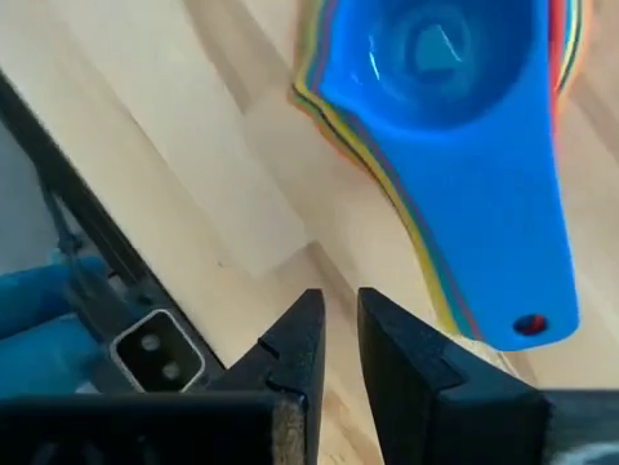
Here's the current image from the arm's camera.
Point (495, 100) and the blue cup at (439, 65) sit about 19 mm from each other.
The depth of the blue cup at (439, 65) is 117 mm.
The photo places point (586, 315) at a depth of 189 mm.
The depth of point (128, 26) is 207 mm.
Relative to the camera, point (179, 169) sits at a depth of 222 mm.
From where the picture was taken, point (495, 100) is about 111 mm away.
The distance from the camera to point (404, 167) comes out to 122 mm.
